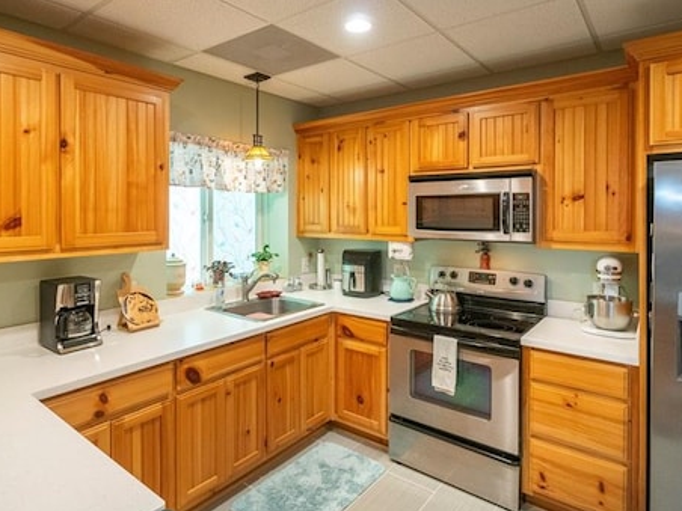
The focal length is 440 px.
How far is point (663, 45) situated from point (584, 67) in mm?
797

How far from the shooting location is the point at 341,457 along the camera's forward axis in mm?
2827

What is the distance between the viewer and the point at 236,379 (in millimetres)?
2378

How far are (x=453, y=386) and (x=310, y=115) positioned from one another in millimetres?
2453

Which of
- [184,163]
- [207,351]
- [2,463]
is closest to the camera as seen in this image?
[2,463]

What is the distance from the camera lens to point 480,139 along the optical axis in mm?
2741

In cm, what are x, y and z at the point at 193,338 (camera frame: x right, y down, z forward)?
(-75, 42, 224)

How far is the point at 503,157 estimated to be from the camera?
2663 millimetres

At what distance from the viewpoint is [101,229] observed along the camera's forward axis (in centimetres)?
207

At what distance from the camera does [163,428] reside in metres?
2.05

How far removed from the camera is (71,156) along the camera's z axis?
6.37 feet

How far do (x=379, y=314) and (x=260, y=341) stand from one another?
30.7 inches

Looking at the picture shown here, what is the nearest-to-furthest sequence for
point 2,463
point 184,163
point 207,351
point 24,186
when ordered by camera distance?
1. point 2,463
2. point 24,186
3. point 207,351
4. point 184,163

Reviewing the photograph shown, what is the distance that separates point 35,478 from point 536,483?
2.25 m

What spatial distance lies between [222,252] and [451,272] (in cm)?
168

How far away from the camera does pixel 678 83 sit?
1844mm

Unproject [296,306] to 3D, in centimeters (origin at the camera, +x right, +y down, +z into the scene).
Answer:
(-32, 36, 316)

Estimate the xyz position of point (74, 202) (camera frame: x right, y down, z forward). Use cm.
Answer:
(-121, -24, 196)

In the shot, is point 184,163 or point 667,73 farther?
point 184,163

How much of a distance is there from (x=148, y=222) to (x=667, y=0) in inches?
103

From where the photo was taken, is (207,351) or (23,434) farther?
(207,351)

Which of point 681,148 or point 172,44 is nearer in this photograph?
point 681,148

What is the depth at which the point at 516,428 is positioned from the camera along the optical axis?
2.36 metres
